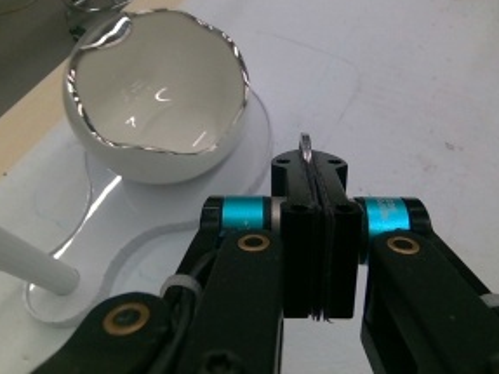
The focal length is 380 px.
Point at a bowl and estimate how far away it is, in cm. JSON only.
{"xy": [159, 105], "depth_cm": 33.5}
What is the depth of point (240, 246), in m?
0.072
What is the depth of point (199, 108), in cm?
34.1
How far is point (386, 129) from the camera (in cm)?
35.3
